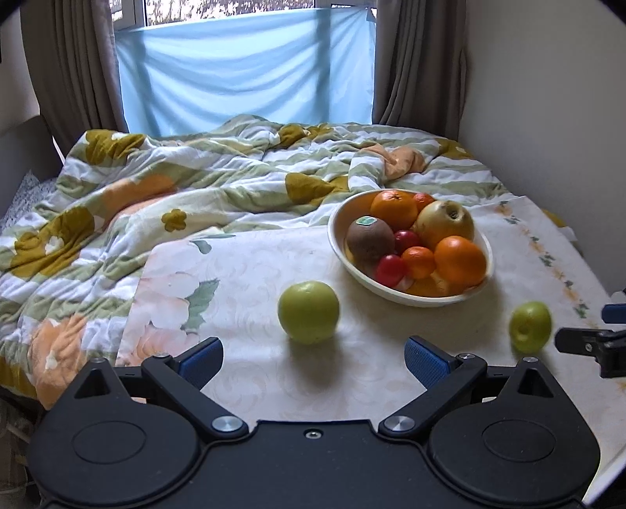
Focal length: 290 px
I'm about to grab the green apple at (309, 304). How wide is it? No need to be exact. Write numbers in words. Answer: Five centimetres.
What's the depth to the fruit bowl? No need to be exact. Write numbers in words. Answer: Thirty-six centimetres.
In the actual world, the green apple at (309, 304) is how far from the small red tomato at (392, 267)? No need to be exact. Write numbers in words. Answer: Ten centimetres.
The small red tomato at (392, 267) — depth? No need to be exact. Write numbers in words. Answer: Twenty-eight centimetres.
